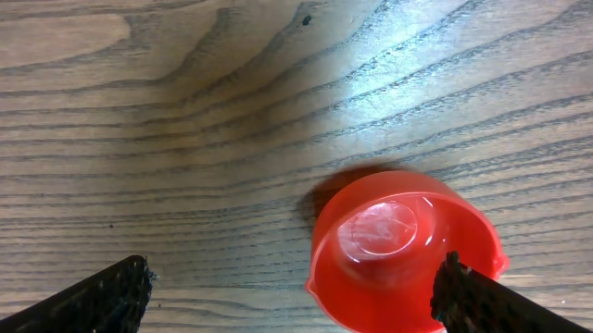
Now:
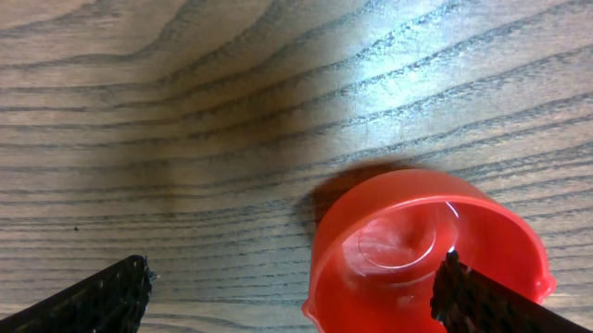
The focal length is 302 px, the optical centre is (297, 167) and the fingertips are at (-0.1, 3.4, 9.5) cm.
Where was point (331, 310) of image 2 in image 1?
[328, 288]
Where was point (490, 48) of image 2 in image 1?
[457, 69]
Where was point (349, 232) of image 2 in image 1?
[341, 222]
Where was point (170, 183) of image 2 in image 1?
[191, 186]
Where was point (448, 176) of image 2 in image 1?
[426, 175]
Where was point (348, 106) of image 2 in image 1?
[340, 119]
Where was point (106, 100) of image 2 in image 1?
[137, 117]
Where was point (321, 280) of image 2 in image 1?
[319, 262]
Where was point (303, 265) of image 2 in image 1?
[306, 254]
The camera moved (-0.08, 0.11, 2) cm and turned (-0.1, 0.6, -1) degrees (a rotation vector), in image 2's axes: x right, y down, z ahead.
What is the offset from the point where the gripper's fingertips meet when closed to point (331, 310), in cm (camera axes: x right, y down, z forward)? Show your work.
Same point in image 1: (328, 288)
Lens distortion: small
Corrected for the turn = (328, 288) rotated by (0.1, -0.6, 1) degrees = (323, 288)
Shift in y = 288 - 310 = -22 px
Pixels from centre = 288 - 167 = 121 px
Depth = (focal length × move down - pixels from centre × move ahead) / shift = (302 × 0.11 - 121 × 2) / (-22) = (33.22 - 242) / (-22) = -208.78 / (-22) = 9.5 cm
Right of the camera = (x - centre x) × depth / focal length = (331 - 297) × 9.5 / 302 = 1.1 cm
Down from the camera = (y - centre y) × depth / focal length = (310 - 167) × 9.5 / 302 = 4.5 cm
From the fingertips = (right, down, depth) - fingertips = (1.1, 4.5, 9.5) - (-0.1, 3.4, 9.5) = (1.2, 1.1, 0.0) cm
Is that point where the fingertips would close? maybe
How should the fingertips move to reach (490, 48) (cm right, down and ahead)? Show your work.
Same point in image 1: (457, 69)
Lens distortion: small
Corrected for the turn = (457, 69) rotated by (0.1, -0.6, 1) degrees = (455, 72)
Shift in x = 455 - 490 = -35 px
Pixels from centre = 455 - 297 = 158 px
Depth = (focal length × move right - pixels from centre × move ahead) / shift = (302 × (-0.08) - 158 × 2) / (-35) = (-24.16 - 316) / (-35) = -340.16 / (-35) = 9.7 cm
Right of the camera = (x - centre x) × depth / focal length = (490 - 297) × 9.7 / 302 = 6.2 cm
Down from the camera = (y - centre y) × depth / focal length = (48 - 167) × 9.7 / 302 = -3.8 cm
From the fingertips = (right, down, depth) - fingertips = (6.2, -3.8, 9.7) - (-0.1, 3.4, 9.5) = (6.3, -7.2, 0.2) cm
Is that point where the fingertips would close? no
